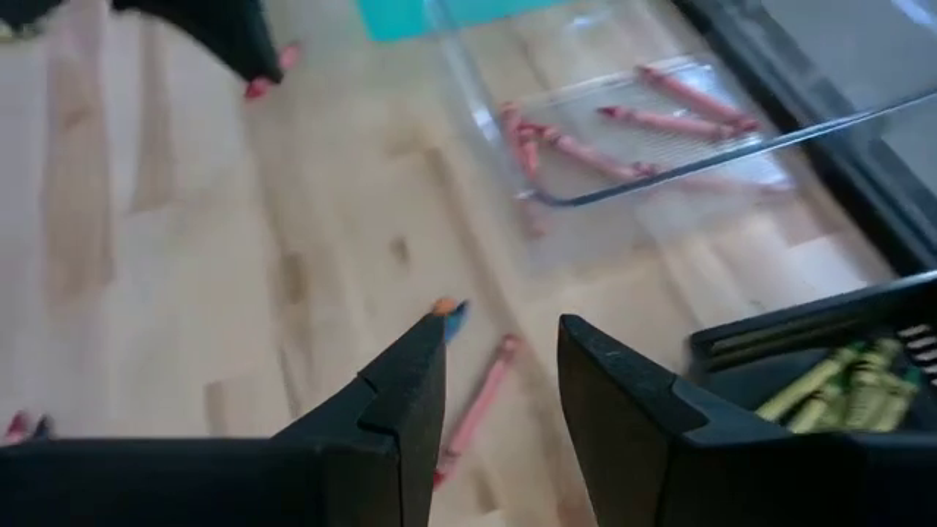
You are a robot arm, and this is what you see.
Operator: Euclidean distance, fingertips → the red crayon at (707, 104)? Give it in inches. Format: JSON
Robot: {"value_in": 12.0}
